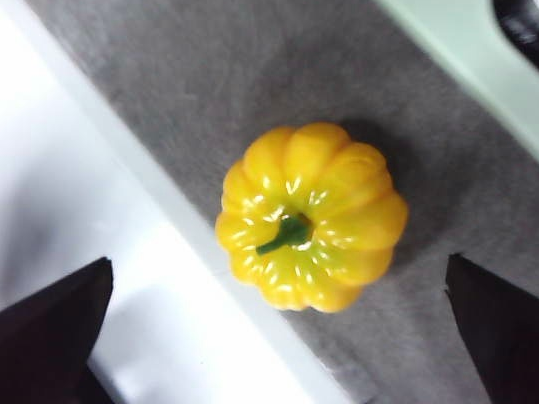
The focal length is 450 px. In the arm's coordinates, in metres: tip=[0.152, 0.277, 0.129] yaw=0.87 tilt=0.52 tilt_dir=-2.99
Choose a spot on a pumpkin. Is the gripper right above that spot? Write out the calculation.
Pumpkin: pixel (310, 213)
Where the gripper would land: (338, 233)
Offset right in the picture ≈ -0.012 m
Offset up in the picture ≈ 0.007 m
Picture right, in the arm's axes = (cos(yaw), sin(yaw)) = (cos(0.87), sin(0.87)) = (0.645, 0.764)
Picture up, in the arm's axes = (-sin(yaw), cos(yaw)) = (-0.764, 0.645)
Move = offset right * picture right + offset up * picture up = -0.012 * (0.645, 0.764) + 0.007 * (-0.764, 0.645) = (-0.013, -0.005) m
Goal = tip + move = (0.152, 0.277) + (-0.013, -0.005) = (0.139, 0.272) m
Distance to move = sqrt((-0.013)^2 + (-0.005)^2) = 0.014 m
Lined up (within 0.02 m)? 0.014 < 0.02, so yes
